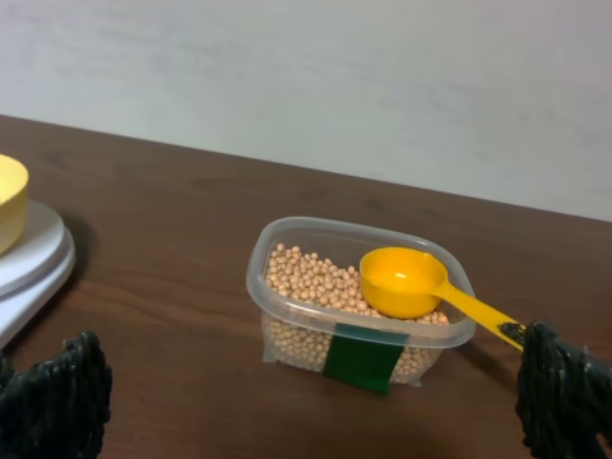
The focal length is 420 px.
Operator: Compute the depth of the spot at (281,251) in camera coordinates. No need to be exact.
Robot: Its depth is about 0.32 m.
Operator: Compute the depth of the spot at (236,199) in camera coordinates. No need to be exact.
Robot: Its depth is about 0.50 m.
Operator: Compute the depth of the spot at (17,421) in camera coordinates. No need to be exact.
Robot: Its depth is about 0.07 m.
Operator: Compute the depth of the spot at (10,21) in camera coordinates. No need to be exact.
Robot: Its depth is about 0.53 m.
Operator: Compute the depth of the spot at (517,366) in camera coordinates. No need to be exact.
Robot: Its depth is about 0.33 m.
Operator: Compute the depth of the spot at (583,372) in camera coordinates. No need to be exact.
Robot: Its depth is about 0.07 m.
